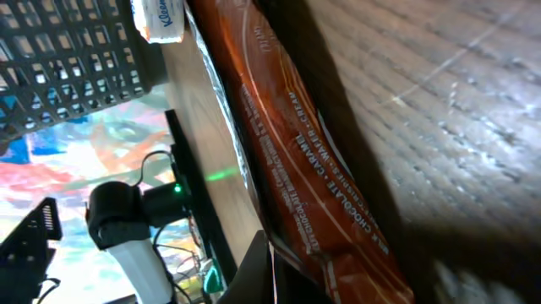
measured depth of the spot at pixel (84, 273) ... 139cm
more distant of the spot at pixel (52, 168) / the wrapper at (295, 169) ... the spot at pixel (52, 168)
sensor-to-spot at pixel (267, 209) distance ... 8cm
